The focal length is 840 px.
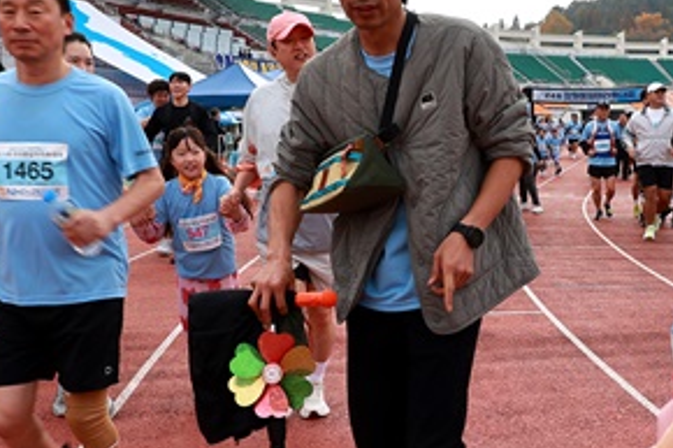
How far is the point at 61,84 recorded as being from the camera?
3231 millimetres

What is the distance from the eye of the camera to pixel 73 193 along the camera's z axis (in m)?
3.20

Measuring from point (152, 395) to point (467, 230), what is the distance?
3836 mm

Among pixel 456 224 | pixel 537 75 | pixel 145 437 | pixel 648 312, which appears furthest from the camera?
pixel 537 75

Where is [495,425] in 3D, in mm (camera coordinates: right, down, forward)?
(889, 1128, 4594)

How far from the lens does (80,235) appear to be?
9.72 feet

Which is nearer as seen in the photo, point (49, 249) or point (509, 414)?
point (49, 249)

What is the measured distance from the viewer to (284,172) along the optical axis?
256 cm

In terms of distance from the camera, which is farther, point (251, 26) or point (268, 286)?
point (251, 26)

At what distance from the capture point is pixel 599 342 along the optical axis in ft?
20.6

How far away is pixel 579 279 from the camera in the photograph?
8839mm

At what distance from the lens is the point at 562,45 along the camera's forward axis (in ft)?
246

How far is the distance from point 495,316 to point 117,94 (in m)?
4.70

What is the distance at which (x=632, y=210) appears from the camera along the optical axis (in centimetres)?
1547

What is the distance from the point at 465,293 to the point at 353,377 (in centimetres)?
44

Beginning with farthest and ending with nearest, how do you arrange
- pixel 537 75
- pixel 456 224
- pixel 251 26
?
pixel 537 75
pixel 251 26
pixel 456 224

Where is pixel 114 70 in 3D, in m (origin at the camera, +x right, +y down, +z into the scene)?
(-6.75, -4.73, 27.33)

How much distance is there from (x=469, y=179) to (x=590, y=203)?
50.7 ft

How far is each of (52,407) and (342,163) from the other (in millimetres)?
3837

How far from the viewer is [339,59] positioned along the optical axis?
93.8 inches

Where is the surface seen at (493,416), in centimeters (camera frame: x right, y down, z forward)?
(91, 111, 475)

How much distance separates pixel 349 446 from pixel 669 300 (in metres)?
4.54

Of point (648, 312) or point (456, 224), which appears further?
point (648, 312)
